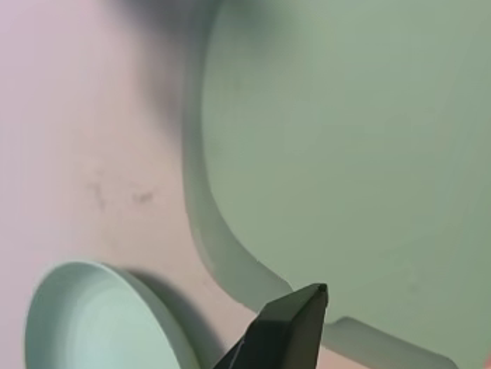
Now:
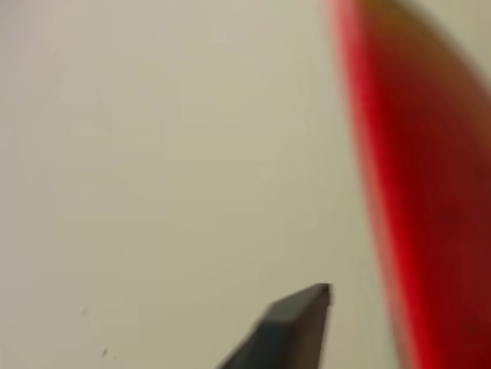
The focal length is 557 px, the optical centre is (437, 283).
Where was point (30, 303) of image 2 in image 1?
[353, 262]
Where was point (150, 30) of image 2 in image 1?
[420, 63]
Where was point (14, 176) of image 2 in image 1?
[337, 178]
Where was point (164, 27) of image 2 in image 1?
[429, 59]
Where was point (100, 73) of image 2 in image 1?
[388, 99]
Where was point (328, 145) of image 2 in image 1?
out of view
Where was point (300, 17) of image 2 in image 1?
out of view
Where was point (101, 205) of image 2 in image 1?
[395, 189]
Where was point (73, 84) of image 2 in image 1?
[370, 110]
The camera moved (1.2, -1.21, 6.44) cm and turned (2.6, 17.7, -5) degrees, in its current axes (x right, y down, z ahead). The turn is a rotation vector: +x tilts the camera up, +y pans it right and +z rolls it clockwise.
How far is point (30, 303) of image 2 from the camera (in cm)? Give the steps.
Match in image 1: (353, 262)
Lens distortion: too large to triangulate
Depth ≈ 17.6 cm
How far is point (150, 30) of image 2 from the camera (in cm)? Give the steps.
Match in image 1: (420, 63)
Lens distortion: small
With the camera's turn undone = (420, 63) rotated by (-2.6, -17.7, 5) degrees = (262, 73)
Parallax in x = 262 - 150 = 112 px
Pixels from centre = 262 - 437 = -175 px
Depth = (focal length × move right - pixels from centre × move ahead) / parallax = (557 × 1.2 - (-175) × 6.44) / 112 = (668.4 - (-1127)) / 112 = 1795.4 / 112 = 16.0 cm
